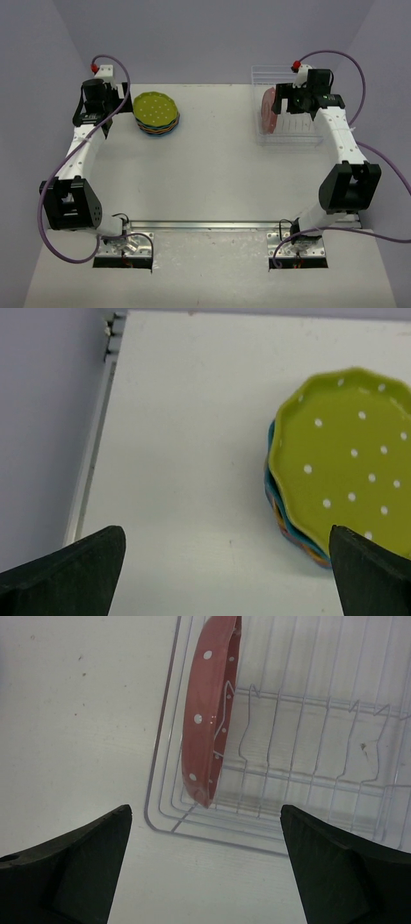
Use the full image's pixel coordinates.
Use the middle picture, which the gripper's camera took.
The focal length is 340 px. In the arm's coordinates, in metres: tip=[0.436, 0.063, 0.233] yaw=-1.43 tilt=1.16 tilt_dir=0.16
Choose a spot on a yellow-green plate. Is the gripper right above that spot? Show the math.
Yellow-green plate: pixel (367, 461)
Where the gripper would land: (247, 569)
Error right in the image ~ 0.114 m
Error up in the image ~ 0.089 m
Image right, in the arm's axes = (cos(yaw), sin(yaw)) = (cos(-1.43), sin(-1.43)) = (0.140, -0.990)
Image up, in the arm's axes = (-sin(yaw), cos(yaw)) = (0.990, 0.140)
Move = error right * image right + error up * image up = 0.114 * (0.140, -0.990) + 0.089 * (0.990, 0.140) = (0.104, -0.100) m
New position = tip + move = (0.436, 0.063) + (0.104, -0.100) = (0.540, -0.037) m
Length of the move = sqrt(0.104**2 + (-0.100)**2) = 0.144 m
Lined up (within 0.02 m)? 0.144 >= 0.02, so no
